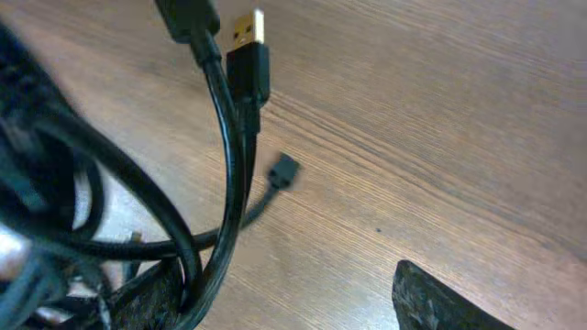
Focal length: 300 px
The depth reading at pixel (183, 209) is 34 centimeters.
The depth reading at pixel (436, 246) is 31 centimeters.
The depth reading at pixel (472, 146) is 32 centimeters.
